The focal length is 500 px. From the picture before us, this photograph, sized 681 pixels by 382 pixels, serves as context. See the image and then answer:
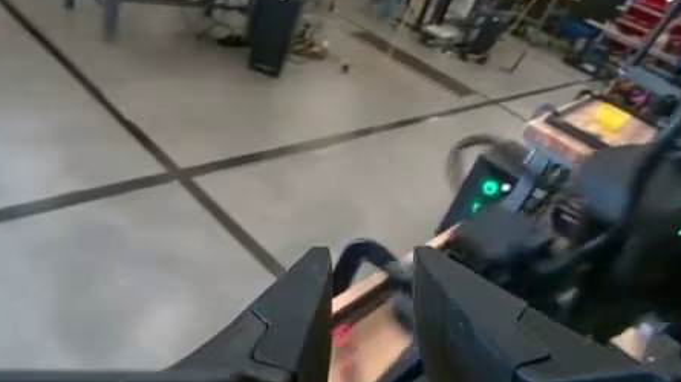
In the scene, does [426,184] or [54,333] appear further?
[426,184]

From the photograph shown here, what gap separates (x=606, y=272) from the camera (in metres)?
0.288

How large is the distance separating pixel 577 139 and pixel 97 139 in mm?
2008

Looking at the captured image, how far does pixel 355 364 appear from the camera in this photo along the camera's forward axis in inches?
22.22

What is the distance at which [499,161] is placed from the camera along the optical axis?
2.198 m

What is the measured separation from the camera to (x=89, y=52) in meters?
2.942

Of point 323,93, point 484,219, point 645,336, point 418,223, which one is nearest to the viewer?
point 484,219

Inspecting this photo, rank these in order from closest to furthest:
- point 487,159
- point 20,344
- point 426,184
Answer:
point 20,344 < point 487,159 < point 426,184

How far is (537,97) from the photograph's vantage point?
5.409 metres

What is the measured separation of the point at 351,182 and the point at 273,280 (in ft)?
3.132

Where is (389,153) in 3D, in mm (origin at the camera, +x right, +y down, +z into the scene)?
(309, -239, 3164)

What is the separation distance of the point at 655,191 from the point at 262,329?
0.893 ft

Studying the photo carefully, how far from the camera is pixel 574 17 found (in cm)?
550.1

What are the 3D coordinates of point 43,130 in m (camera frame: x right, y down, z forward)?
(-1.328, -0.270, 2.173)

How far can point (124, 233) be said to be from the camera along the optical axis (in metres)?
1.826

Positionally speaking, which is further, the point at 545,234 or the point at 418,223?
the point at 418,223

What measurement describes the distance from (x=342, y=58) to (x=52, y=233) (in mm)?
3208

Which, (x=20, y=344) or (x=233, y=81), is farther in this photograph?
(x=233, y=81)

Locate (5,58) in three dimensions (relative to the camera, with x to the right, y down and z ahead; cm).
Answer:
(-178.5, -70.5, 257.0)

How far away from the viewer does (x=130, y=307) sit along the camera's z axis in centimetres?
156.2

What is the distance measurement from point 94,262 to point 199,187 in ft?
2.113

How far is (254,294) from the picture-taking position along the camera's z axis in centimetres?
178.9

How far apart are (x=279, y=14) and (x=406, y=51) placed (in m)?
2.218
